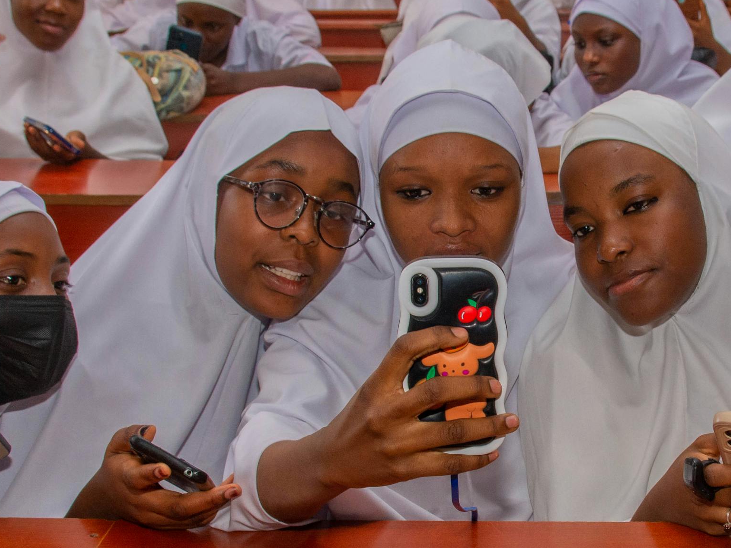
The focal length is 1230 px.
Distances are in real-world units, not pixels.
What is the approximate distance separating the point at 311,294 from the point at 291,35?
5127 mm

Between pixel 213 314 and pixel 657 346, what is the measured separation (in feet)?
2.49

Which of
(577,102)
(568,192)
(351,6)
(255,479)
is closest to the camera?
(255,479)

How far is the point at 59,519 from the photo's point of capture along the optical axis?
1.74 m

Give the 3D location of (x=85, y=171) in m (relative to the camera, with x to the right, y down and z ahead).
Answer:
(-0.83, -0.30, 3.94)

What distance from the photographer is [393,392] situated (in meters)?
1.39

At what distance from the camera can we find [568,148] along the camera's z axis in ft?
6.82

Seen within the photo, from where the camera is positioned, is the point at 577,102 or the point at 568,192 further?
the point at 577,102

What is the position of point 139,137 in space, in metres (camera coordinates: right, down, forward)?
(-0.82, -0.50, 4.75)

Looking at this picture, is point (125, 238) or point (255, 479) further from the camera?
point (125, 238)

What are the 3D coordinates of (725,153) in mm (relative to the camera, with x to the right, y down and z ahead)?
(645, -219, 2156)

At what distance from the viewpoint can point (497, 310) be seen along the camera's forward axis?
4.76 feet

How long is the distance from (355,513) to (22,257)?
65 cm

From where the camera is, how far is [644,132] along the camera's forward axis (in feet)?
6.49

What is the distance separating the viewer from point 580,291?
212 centimetres

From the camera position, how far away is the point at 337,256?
2037mm

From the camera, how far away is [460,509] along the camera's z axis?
1711 mm

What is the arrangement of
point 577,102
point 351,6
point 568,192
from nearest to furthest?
point 568,192
point 577,102
point 351,6

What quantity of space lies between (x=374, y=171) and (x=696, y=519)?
869mm

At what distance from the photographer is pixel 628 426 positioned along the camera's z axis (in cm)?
206

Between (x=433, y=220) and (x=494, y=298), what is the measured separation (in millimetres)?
527

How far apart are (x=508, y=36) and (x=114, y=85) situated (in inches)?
60.2

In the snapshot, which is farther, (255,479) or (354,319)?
(354,319)
